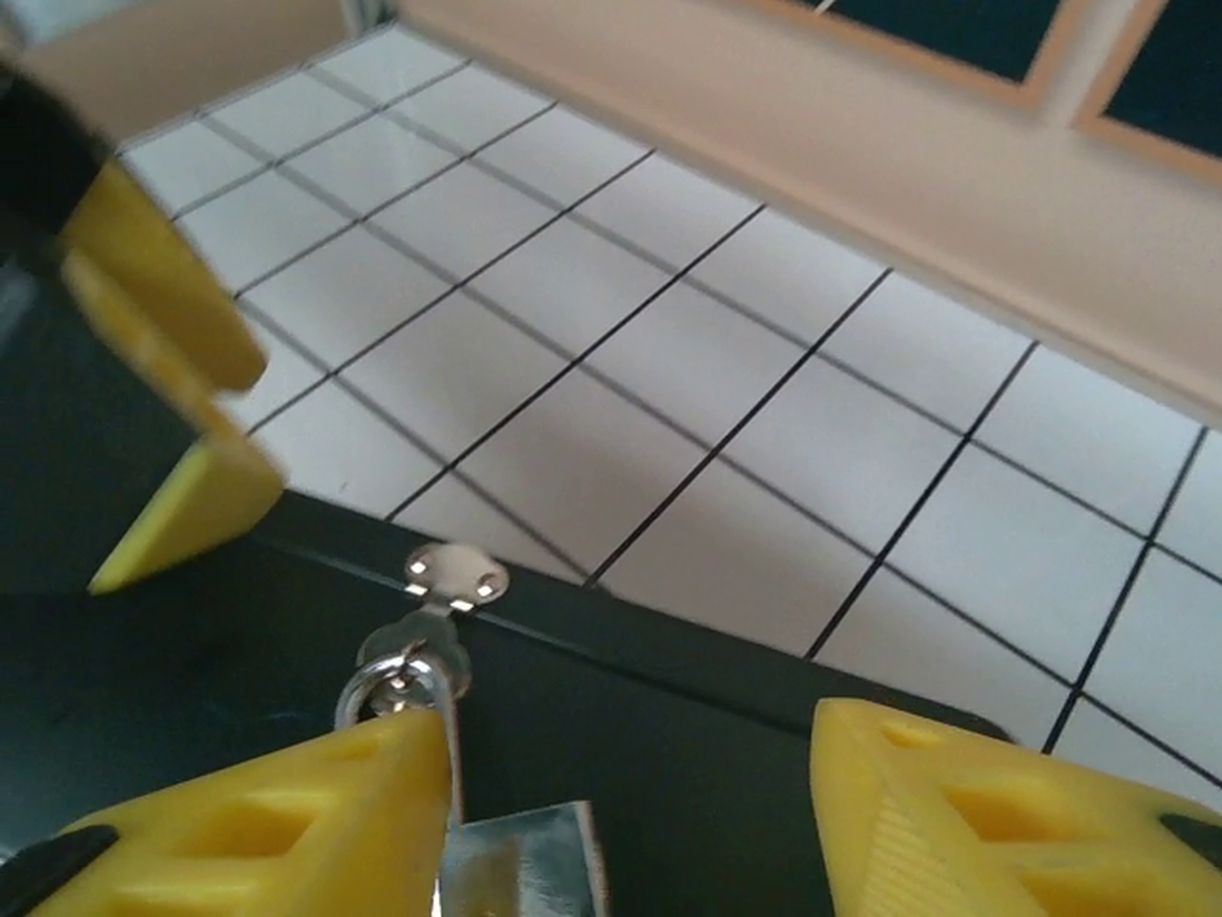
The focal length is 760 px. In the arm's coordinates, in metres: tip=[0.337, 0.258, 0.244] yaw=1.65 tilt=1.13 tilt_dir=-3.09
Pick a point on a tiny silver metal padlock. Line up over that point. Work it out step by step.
Tiny silver metal padlock: at (520, 870)
Spot straight below the gripper: (614, 849)
Offset right in the image: about -0.017 m
Offset up in the image: about -0.004 m
Image right, in the arm's axes = (cos(yaw), sin(yaw)) = (cos(1.65), sin(1.65)) = (-0.079, 0.997)
Image up, in the arm's axes = (-sin(yaw), cos(yaw)) = (-0.997, -0.079)
Move = offset right * image right + offset up * image up = -0.017 * (-0.079, 0.997) + (-0.004) * (-0.997, -0.079) = (0.005, -0.017) m
Target = tip + move = (0.337, 0.258) + (0.005, -0.017) = (0.342, 0.241) m
Length of the move = sqrt(0.005^2 + (-0.017)^2) = 0.018 m
Lined up to begin with (within 0.02 m)? 0.018 < 0.02, so yes
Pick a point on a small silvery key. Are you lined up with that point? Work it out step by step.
Small silvery key: at (455, 575)
Spot straight below the gripper: (614, 849)
Offset right in the image: about -0.034 m
Offset up in the image: about 0.052 m
Image right, in the arm's axes = (cos(yaw), sin(yaw)) = (cos(1.65), sin(1.65)) = (-0.079, 0.997)
Image up, in the arm's axes = (-sin(yaw), cos(yaw)) = (-0.997, -0.079)
Move = offset right * image right + offset up * image up = -0.034 * (-0.079, 0.997) + 0.052 * (-0.997, -0.079) = (-0.049, -0.038) m
Target = tip + move = (0.337, 0.258) + (-0.049, -0.038) = (0.288, 0.220) m
Length of the move = sqrt((-0.049)^2 + (-0.038)^2) = 0.062 m
Lined up (within 0.02 m)? 0.062 >= 0.02, so no
